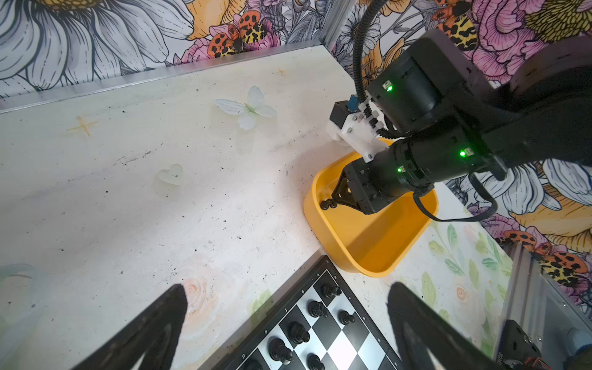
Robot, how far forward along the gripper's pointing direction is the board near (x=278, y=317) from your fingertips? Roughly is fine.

10 cm.

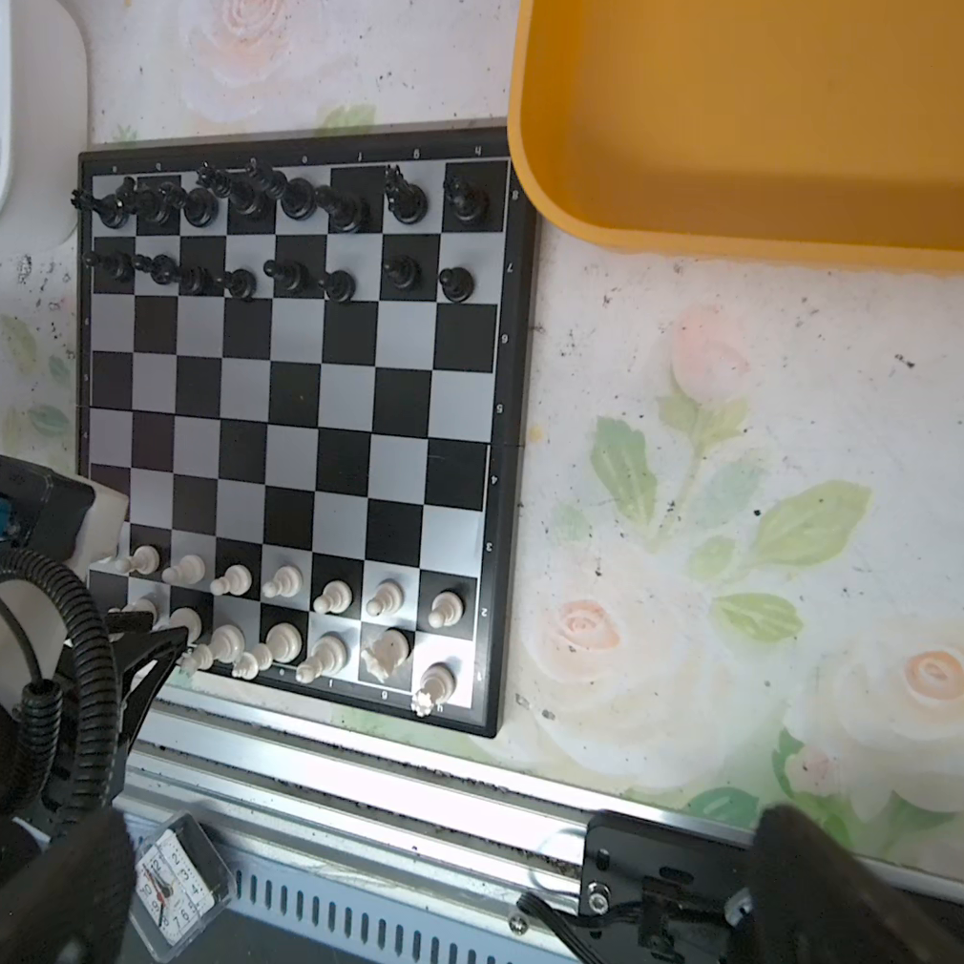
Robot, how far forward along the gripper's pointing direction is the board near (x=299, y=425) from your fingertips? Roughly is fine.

27 cm.

